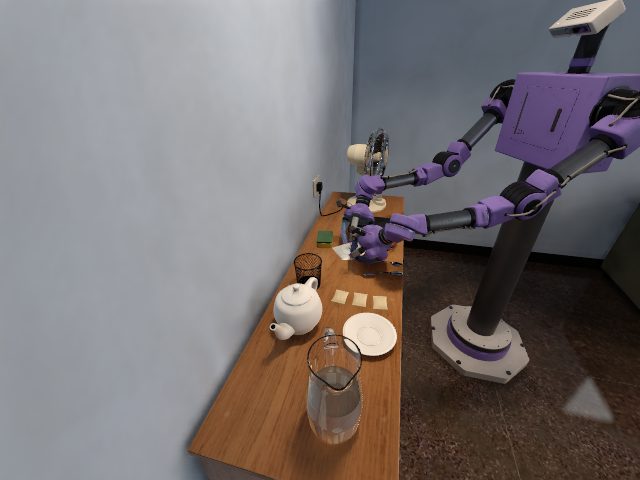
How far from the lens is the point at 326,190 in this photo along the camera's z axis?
161.6 cm

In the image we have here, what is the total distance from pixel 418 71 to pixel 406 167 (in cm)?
65.5

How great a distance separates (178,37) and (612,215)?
285.4 centimetres

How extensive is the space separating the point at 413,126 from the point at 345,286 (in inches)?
62.88

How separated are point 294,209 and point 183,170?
625 millimetres

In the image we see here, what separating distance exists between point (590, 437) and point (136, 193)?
77.84 inches

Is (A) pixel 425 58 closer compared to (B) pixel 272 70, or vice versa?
(B) pixel 272 70

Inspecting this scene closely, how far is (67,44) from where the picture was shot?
0.308 metres

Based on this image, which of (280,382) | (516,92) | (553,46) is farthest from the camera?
(553,46)

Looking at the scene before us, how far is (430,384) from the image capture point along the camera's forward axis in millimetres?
1517

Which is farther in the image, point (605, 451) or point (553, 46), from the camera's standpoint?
point (553, 46)

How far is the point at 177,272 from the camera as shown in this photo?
0.514 metres

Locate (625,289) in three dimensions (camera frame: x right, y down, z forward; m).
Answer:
(2.111, 0.342, 1.972)

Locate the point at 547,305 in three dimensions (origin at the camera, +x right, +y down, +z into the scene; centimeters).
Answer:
(157.6, 45.4, 197.7)

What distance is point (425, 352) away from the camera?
5.520 ft

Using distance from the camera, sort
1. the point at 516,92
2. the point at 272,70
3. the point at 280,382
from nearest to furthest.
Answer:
1. the point at 280,382
2. the point at 272,70
3. the point at 516,92

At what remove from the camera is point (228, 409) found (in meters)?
0.651

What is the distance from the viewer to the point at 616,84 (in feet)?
2.783

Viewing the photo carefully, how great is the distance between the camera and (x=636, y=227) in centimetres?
194.0

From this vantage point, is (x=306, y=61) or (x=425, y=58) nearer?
(x=306, y=61)

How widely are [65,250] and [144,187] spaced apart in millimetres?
135

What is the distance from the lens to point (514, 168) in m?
2.072

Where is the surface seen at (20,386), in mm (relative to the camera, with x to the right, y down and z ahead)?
(-317, 155, 302)
